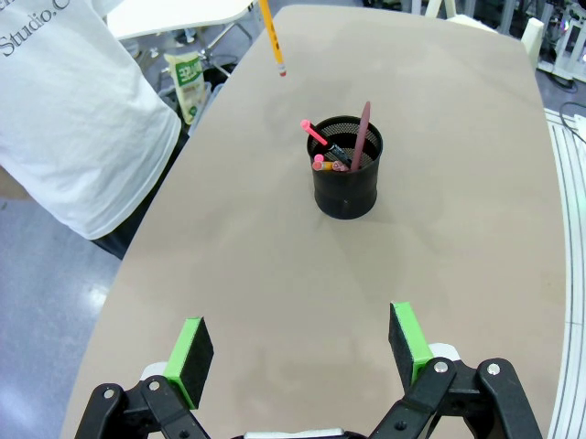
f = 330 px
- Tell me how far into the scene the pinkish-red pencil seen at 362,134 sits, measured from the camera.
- Roughly 32.3 cm
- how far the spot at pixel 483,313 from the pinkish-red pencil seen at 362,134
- Roughly 24.7 cm
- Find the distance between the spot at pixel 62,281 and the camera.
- Roughly 155.8 cm
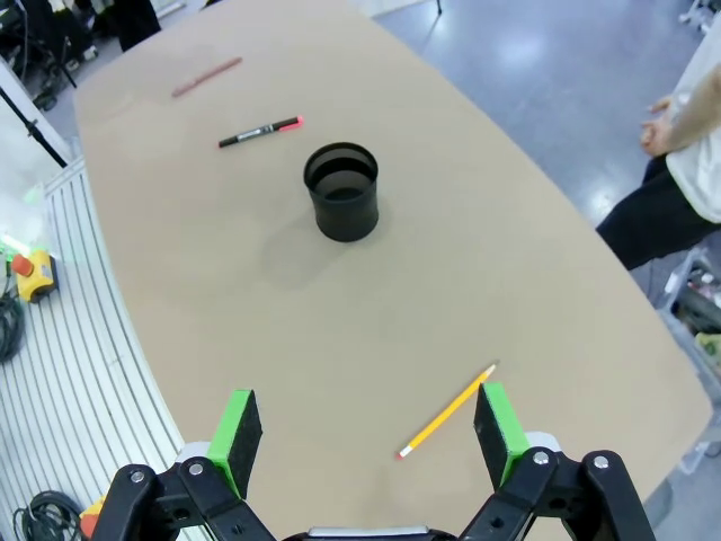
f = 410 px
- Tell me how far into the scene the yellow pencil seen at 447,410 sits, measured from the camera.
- Roughly 43.3 cm
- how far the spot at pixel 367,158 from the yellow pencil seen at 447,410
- Roughly 29.8 cm
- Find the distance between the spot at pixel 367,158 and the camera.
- Roughly 45.4 cm
